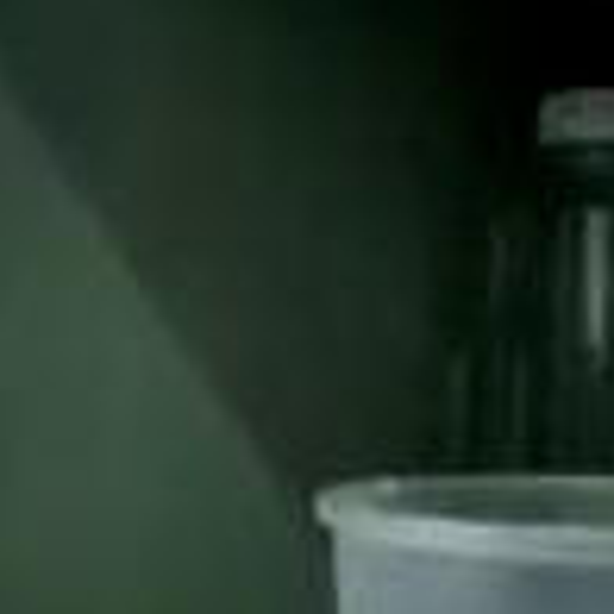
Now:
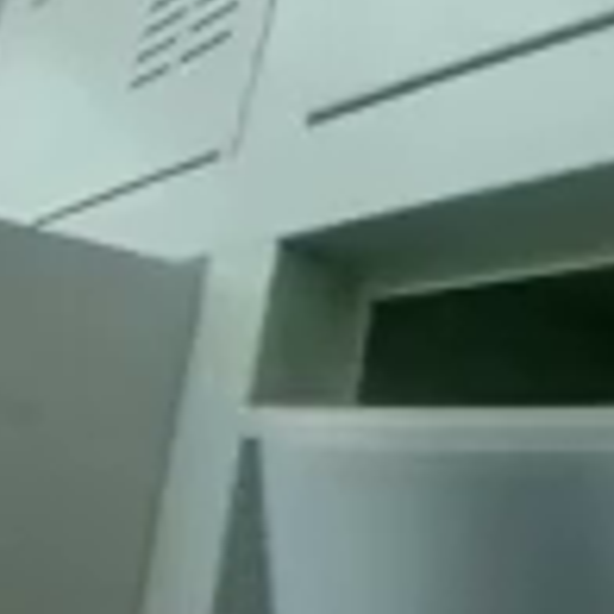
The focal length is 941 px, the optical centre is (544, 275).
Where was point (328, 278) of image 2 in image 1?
out of view
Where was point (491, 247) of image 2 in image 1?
out of view
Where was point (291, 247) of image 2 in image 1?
out of view
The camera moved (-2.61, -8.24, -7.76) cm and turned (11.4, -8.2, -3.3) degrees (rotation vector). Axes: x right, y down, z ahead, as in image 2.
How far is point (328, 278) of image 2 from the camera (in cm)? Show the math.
In image 1: out of view, so can't triangulate
Depth by eye ≈ 22.4 cm
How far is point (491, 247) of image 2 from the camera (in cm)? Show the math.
In image 1: out of view, so can't triangulate
Depth by eye ≈ 19.6 cm
